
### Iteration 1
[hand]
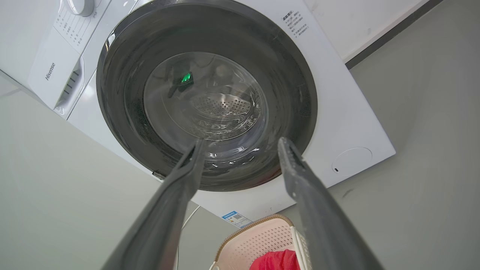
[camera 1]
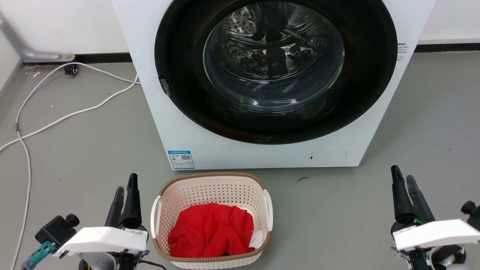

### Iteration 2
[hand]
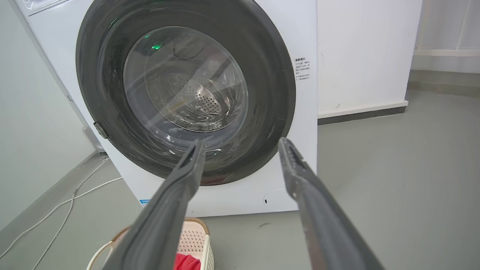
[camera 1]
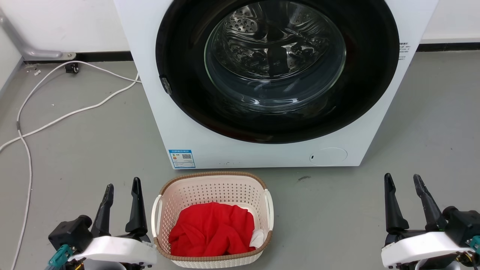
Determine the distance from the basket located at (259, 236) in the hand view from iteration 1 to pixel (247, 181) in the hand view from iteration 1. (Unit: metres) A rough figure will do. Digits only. 0.20
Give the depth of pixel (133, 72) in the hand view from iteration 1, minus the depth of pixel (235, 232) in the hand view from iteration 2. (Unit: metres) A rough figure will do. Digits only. -0.27
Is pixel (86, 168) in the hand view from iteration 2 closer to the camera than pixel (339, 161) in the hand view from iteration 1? no
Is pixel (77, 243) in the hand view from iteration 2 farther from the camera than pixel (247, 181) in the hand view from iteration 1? yes
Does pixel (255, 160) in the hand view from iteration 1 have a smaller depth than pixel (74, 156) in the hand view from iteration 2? yes
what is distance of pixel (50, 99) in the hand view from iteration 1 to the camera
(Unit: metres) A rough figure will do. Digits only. 0.46
